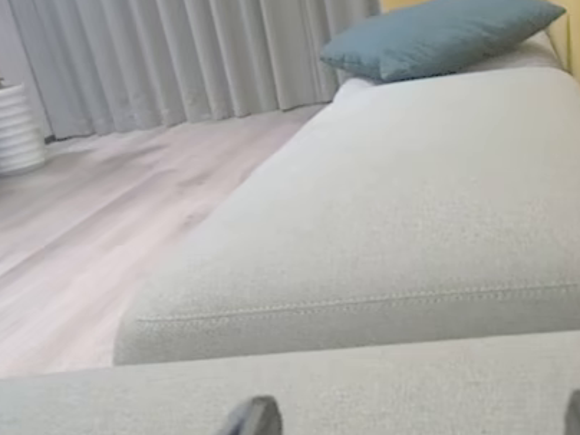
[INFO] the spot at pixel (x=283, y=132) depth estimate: 130.8 inches
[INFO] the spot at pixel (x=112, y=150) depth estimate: 147.9 inches
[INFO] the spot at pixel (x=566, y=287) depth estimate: 22.5 inches
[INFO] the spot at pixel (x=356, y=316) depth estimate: 24.4 inches
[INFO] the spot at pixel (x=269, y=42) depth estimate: 153.3 inches
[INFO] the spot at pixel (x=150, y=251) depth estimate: 80.8 inches
